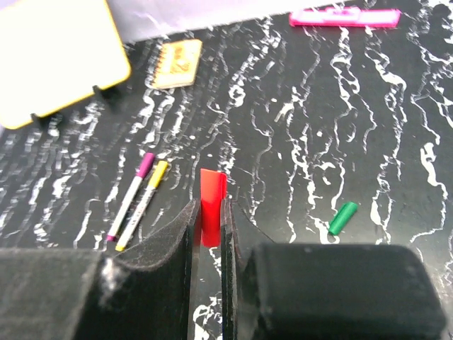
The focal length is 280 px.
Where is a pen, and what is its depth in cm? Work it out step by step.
Pixel: (146, 163)
Edges: (109, 240), (151, 153)
Apparent size = √((151 − 109)² + (240 − 153)²) = 97 px
Actual size ≈ 14.2 cm
Distance from the camera = focal length × actual size ÷ apparent size = 280 × 14.2 ÷ 97 = 41.0 cm
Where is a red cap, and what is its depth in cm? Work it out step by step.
Pixel: (213, 180)
Edges: (213, 171), (213, 246)
Apparent size = 246 − 171 = 75 px
Actual size ≈ 3.9 cm
Distance from the camera = focal length × actual size ÷ apparent size = 280 × 3.9 ÷ 75 = 14.6 cm
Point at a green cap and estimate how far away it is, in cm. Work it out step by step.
Pixel: (348, 209)
Edges: (330, 233), (353, 203)
Apparent size = √((353 − 330)² + (233 − 203)²) = 38 px
Actual size ≈ 4.1 cm
Distance from the camera = focal length × actual size ÷ apparent size = 280 × 4.1 ÷ 38 = 30.2 cm
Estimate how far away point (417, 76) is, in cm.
35.5
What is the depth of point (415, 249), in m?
0.275
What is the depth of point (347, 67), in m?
0.396
